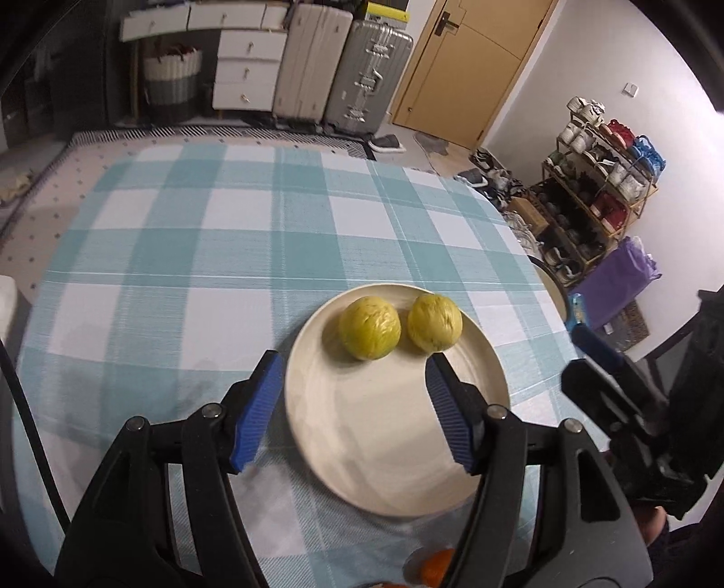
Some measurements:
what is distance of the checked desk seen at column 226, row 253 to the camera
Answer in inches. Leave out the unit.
9.8

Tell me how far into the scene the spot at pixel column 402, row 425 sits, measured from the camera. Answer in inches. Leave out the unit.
7.8

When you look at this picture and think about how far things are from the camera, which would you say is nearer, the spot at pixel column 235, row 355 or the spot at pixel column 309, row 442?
spot at pixel column 309, row 442

